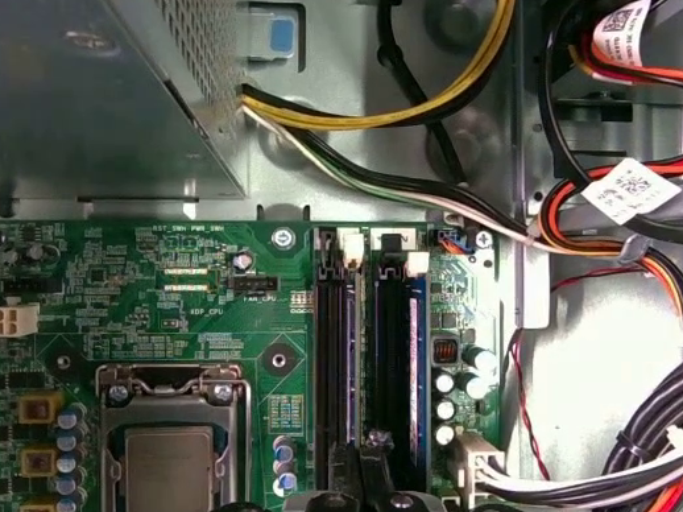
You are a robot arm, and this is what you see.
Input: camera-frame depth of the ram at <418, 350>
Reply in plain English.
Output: About 0.170 meters from the camera.
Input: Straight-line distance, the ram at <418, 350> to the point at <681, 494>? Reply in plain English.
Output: Around 0.080 meters, point to point.
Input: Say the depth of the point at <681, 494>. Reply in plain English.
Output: The camera is 0.143 meters from the point at <681, 494>.
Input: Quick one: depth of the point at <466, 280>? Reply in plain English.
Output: Maybe 0.192 meters.
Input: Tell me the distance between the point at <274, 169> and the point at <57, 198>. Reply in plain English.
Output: My estimate is 0.079 meters.
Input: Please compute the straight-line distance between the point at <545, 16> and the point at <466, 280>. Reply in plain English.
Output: About 0.104 meters, straight-line.
